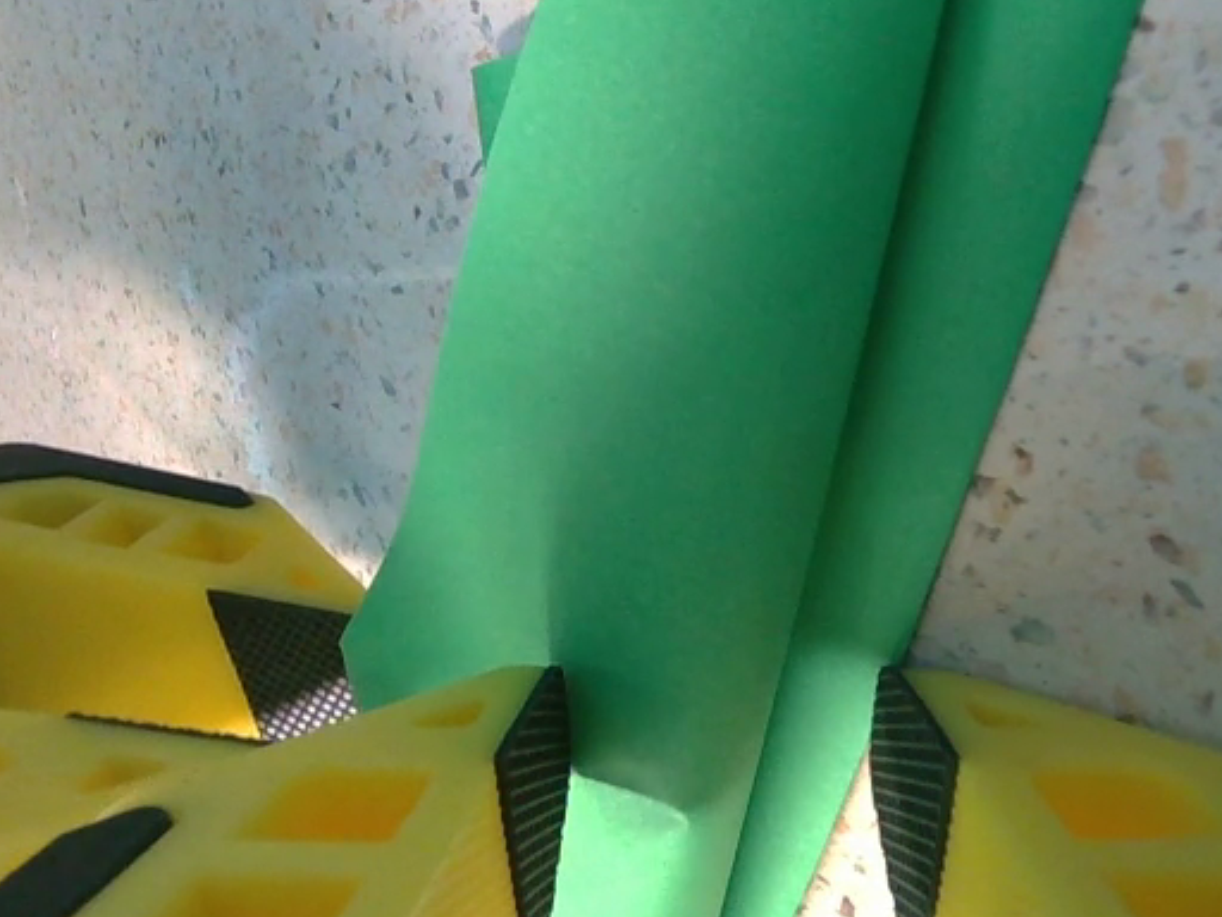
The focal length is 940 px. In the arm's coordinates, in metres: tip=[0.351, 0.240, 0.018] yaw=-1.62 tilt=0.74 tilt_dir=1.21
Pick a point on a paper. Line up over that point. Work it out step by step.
Paper: at (745, 302)
Spot straight below the gripper: (723, 712)
Error right in the image ≈ 0.009 m
Error up in the image ≈ 0.043 m
Image right, in the arm's axes = (cos(yaw), sin(yaw)) = (cos(-1.62), sin(-1.62)) = (-0.049, -0.999)
Image up, in the arm's axes = (-sin(yaw), cos(yaw)) = (0.999, -0.049)
Move = error right × image right + error up × image up = 0.009 × (-0.049, -0.999) + 0.043 × (0.999, -0.049) = (0.043, -0.011) m
New position = tip + move = (0.351, 0.240) + (0.043, -0.011) = (0.394, 0.229) m
Length of the move = √(0.043² + (-0.011)²) = 0.044 m
Lined up before moving (within 0.02 m)? 0.044 ≥ 0.02, so no
